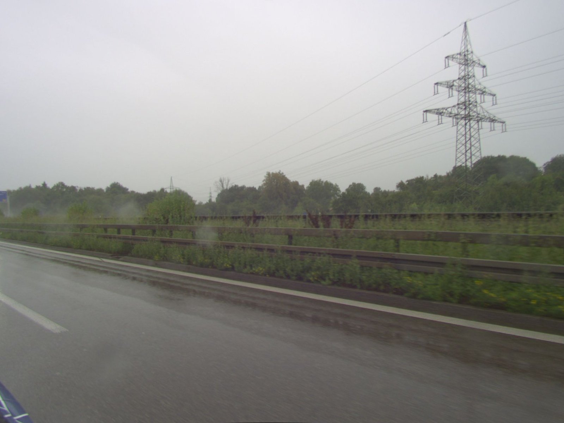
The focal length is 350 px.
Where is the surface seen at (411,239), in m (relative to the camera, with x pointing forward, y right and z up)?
(7.17, 2.60, -0.56)

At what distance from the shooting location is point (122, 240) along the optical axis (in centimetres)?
1349

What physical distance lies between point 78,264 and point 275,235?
11.5 m

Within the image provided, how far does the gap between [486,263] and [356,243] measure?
98.4 inches

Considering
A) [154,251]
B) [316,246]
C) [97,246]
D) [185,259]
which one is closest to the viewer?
[316,246]

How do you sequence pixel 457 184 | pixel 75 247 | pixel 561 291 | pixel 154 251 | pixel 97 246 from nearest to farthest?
1. pixel 561 291
2. pixel 154 251
3. pixel 97 246
4. pixel 75 247
5. pixel 457 184

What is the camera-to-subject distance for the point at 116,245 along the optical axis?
13610 mm

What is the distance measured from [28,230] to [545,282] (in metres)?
26.2

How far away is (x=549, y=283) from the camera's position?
5.13 m

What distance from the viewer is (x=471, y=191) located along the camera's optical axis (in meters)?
70.6

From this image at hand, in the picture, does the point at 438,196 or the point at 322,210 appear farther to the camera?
the point at 438,196

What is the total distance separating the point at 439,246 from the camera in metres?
6.59

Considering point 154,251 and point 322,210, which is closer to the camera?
point 322,210

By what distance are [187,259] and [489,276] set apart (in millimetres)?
7877

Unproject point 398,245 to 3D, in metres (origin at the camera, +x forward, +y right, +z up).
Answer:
(6.91, 2.25, -0.64)

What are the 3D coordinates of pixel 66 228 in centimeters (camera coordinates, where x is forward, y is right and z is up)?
(1758, -1101, -85)

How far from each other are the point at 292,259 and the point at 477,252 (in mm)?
3777

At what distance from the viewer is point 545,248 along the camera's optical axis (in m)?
5.37

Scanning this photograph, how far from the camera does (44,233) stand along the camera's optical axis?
19.5 metres

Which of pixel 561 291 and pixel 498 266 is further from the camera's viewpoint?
pixel 498 266

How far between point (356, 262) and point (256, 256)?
279 centimetres

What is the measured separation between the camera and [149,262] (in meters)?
11.1

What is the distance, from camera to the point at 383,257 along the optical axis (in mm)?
6811
